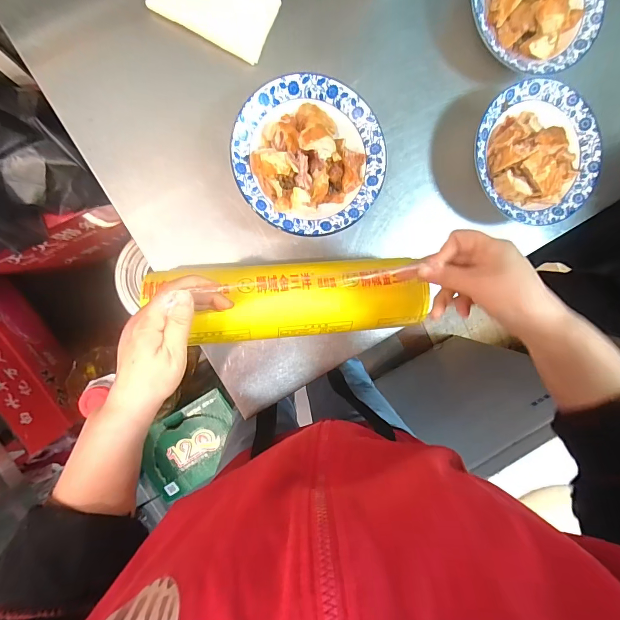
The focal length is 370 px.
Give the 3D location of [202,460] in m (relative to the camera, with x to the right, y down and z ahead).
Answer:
(-0.287, 0.400, 0.974)

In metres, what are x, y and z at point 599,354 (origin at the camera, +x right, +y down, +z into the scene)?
(0.227, 0.035, 0.287)

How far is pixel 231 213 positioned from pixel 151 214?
9.4 cm

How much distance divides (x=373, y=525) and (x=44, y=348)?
0.97 metres

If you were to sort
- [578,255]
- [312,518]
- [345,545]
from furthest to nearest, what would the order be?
1. [578,255]
2. [312,518]
3. [345,545]

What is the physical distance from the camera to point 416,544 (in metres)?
0.18

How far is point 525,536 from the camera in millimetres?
185

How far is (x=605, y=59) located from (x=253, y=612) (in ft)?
2.81

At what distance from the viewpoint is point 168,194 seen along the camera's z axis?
1.436ft

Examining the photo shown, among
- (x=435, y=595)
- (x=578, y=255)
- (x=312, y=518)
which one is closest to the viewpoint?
(x=435, y=595)

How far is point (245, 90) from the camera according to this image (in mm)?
424

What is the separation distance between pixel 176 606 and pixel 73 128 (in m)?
0.45

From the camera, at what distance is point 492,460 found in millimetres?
708

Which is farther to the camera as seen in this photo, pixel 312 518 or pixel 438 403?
pixel 438 403

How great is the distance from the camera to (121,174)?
0.42m

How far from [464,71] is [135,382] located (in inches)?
21.75

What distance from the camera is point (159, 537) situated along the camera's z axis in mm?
256

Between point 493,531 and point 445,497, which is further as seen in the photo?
point 445,497

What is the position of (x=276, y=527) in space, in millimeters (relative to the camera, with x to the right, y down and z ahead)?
(-19, 125, 211)

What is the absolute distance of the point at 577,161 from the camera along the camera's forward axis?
470mm

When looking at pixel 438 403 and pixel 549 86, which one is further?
pixel 438 403

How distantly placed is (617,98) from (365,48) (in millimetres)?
417

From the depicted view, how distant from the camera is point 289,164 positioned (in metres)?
0.39
